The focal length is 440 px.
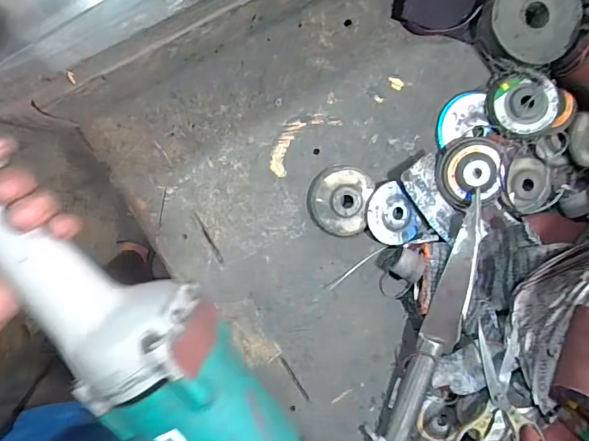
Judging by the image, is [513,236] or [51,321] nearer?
[51,321]

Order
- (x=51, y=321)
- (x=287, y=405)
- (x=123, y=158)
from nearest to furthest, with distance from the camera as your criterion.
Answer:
(x=51, y=321) → (x=123, y=158) → (x=287, y=405)

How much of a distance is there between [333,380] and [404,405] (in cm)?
9.1

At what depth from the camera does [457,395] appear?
0.55 metres

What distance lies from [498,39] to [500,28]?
1.1 centimetres

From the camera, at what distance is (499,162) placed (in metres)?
0.52

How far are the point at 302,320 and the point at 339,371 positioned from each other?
0.270ft

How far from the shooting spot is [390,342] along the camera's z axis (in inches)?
22.09

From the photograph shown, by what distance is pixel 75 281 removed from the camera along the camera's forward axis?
286mm

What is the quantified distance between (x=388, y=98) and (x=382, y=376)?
13.57 inches

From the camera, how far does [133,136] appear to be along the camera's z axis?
1.621 ft

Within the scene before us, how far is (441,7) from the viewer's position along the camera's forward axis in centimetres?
51.6

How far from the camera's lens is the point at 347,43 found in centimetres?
51.6

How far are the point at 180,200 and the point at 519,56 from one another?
42.0 centimetres

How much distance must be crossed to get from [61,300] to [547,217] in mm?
547

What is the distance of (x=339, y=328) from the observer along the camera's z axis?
1.786 feet

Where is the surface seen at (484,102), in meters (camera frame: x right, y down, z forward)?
(0.229, -0.143, 0.536)

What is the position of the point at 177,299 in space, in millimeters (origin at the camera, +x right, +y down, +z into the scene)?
(-77, 52, 292)

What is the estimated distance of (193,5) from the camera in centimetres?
35.6

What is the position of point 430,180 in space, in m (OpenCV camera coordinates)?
(0.164, -0.048, 0.534)

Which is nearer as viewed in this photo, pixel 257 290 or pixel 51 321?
pixel 51 321

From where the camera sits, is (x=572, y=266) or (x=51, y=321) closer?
(x=51, y=321)

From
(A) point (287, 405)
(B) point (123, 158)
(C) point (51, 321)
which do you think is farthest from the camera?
(A) point (287, 405)
